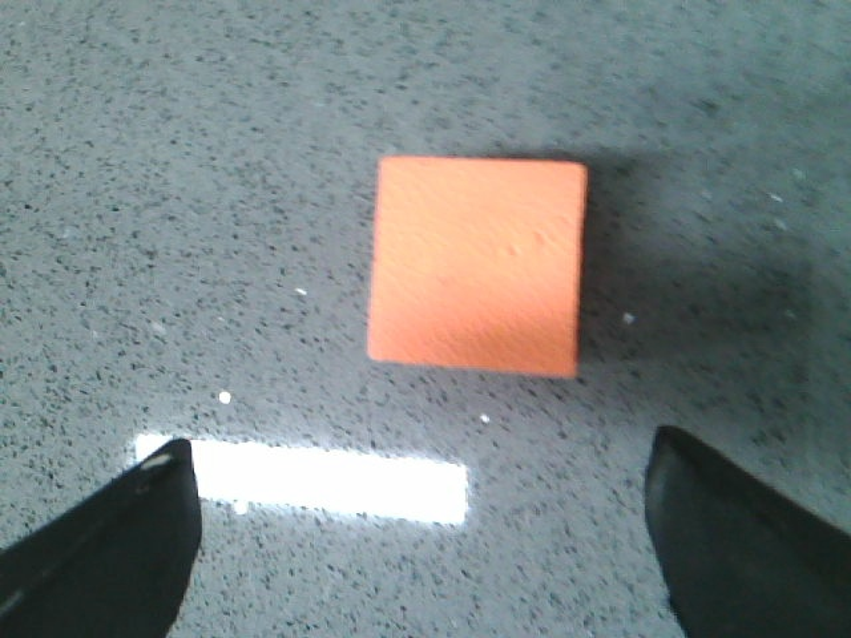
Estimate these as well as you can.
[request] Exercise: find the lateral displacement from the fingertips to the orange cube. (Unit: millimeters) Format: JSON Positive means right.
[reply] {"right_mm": 13}
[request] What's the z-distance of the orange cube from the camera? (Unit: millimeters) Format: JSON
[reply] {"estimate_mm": 191}
